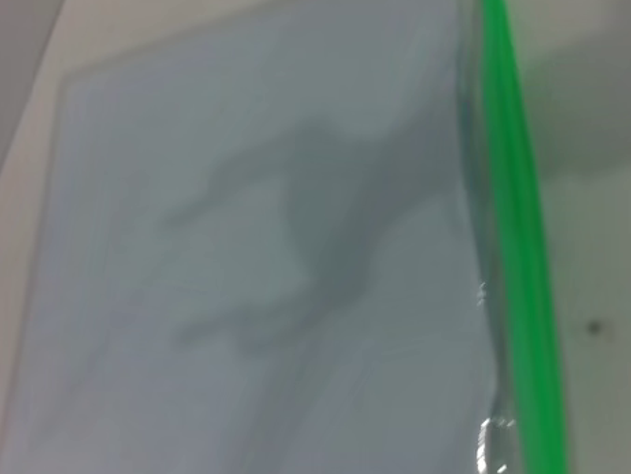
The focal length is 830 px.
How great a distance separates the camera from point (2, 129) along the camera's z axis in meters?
0.45

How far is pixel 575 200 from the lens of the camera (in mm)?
300

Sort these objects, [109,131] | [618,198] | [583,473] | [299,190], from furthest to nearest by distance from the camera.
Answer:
1. [109,131]
2. [299,190]
3. [618,198]
4. [583,473]

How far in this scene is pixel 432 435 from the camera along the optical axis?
0.907 ft

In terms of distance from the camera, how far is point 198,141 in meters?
0.40

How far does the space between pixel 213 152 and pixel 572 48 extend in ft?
0.53

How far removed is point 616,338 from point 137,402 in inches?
7.20

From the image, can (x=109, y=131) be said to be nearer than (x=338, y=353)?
No

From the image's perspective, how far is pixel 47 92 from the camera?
0.47m

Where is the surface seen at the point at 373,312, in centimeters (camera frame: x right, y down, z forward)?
(2.2, 2.8, 30.9)

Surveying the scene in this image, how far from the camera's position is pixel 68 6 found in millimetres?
506

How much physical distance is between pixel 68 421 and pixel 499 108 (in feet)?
0.71

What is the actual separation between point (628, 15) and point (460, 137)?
78 mm

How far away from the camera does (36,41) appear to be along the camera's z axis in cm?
48.4

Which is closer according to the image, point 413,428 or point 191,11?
point 413,428

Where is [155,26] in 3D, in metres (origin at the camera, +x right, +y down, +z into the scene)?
(-0.088, -0.116, 0.459)

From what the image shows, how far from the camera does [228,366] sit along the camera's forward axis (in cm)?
32.3

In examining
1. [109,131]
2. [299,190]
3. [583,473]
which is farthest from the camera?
[109,131]

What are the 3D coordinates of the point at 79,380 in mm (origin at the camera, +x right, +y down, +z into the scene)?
(-101, 61, 352)

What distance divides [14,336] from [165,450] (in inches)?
4.36

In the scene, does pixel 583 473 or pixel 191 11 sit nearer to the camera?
pixel 583 473

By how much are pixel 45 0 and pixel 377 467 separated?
1.166 feet

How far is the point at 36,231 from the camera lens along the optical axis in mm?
413
